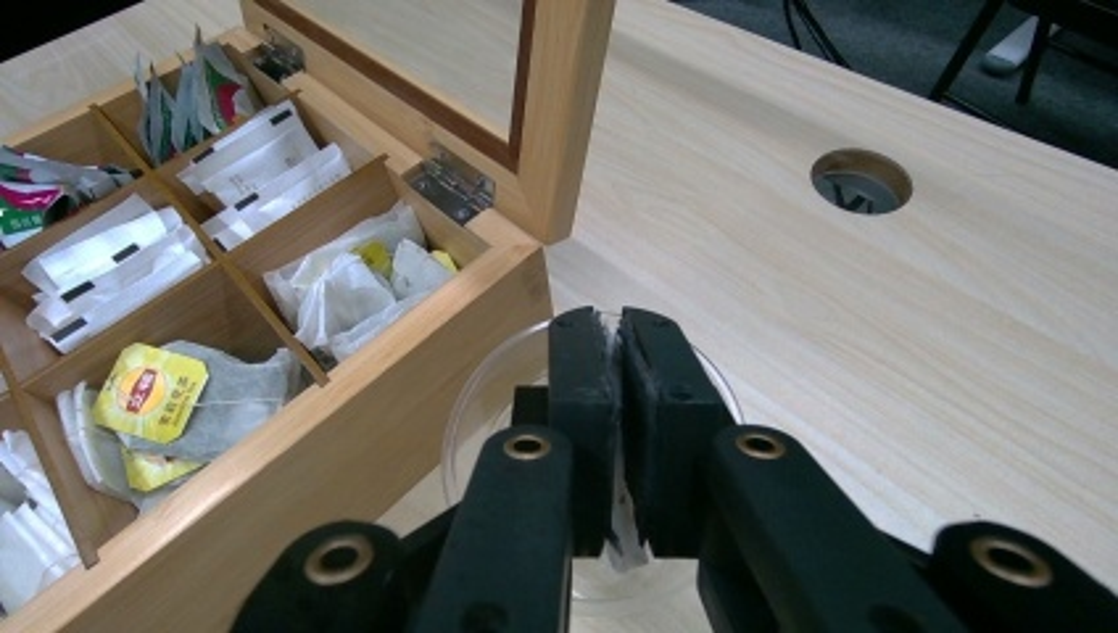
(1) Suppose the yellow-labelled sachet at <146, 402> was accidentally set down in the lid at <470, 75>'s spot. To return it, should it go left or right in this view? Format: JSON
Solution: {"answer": "left"}
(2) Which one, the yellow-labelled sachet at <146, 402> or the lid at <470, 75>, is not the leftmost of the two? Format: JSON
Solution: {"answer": "the lid"}
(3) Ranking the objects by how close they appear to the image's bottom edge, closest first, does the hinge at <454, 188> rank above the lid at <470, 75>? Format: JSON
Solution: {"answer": "yes"}
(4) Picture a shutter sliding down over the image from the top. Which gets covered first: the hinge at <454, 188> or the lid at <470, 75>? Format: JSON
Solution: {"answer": "the lid"}
